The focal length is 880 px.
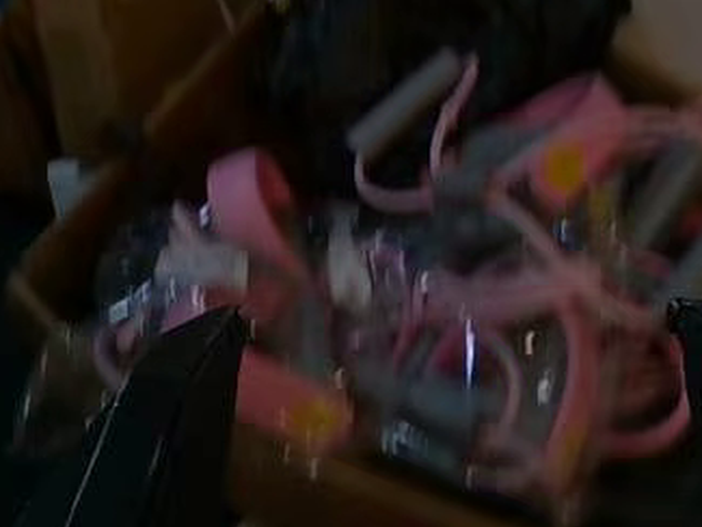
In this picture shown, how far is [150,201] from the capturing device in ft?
2.158

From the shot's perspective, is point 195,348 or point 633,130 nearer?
point 195,348

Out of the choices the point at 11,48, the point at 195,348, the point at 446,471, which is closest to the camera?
the point at 195,348

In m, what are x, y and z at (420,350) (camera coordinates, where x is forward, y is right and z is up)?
(0.570, 0.045, -0.055)

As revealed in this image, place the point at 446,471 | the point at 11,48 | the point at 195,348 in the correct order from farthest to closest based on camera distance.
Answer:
the point at 11,48 → the point at 446,471 → the point at 195,348

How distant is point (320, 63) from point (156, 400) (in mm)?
597

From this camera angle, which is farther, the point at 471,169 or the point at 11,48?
the point at 11,48

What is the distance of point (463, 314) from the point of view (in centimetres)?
56.5

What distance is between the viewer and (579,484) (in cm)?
51.2

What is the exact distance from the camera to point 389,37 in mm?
649

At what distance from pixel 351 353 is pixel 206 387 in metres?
0.486

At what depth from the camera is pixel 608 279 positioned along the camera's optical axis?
1.781 ft

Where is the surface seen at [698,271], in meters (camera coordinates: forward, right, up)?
(0.525, 0.210, -0.004)

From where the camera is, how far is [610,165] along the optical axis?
21.78 inches

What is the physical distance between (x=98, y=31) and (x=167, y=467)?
81.3 cm

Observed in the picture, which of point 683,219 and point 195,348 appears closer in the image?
point 195,348

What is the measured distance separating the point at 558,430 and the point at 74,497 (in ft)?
1.532

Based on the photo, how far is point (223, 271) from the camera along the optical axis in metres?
0.553

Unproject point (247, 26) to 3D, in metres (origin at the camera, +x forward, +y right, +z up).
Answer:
(0.731, -0.086, 0.197)

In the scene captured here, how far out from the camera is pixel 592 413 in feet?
1.706

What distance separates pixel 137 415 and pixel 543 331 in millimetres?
475

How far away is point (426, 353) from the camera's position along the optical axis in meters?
0.567

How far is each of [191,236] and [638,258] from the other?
287mm
